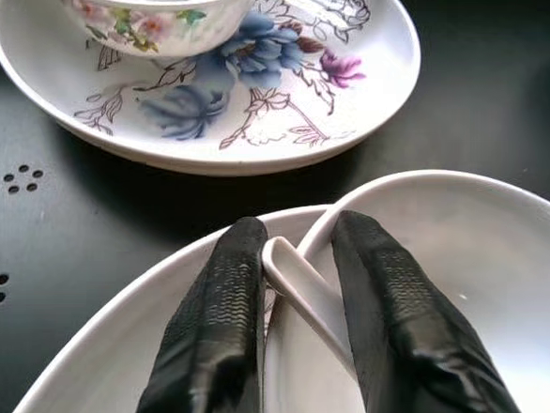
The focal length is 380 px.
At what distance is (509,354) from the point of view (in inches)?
5.77

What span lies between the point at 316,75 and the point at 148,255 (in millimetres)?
144

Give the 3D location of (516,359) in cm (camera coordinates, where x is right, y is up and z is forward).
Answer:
(9.1, -5.8, 14.5)

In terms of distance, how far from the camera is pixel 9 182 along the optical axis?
0.164 metres

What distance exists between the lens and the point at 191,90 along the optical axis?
0.204m

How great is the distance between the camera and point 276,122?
0.201 meters

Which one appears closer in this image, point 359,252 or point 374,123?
point 359,252

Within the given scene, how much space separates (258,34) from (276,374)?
0.213 meters

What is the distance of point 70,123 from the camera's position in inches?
5.58

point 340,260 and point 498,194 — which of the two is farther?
point 498,194

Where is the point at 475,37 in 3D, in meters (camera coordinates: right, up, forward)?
(0.155, 0.131, 0.293)

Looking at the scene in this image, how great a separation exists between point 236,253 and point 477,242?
0.109 m

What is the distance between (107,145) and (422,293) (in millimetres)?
127

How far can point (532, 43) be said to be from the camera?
30.2cm

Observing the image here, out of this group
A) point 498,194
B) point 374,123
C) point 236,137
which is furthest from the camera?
point 236,137

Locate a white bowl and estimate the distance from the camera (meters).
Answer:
[454,235], 0.147 meters

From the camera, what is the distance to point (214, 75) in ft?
0.700

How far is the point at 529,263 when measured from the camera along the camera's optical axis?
0.143 meters

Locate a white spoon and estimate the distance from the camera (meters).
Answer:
(309,295), 0.089 meters
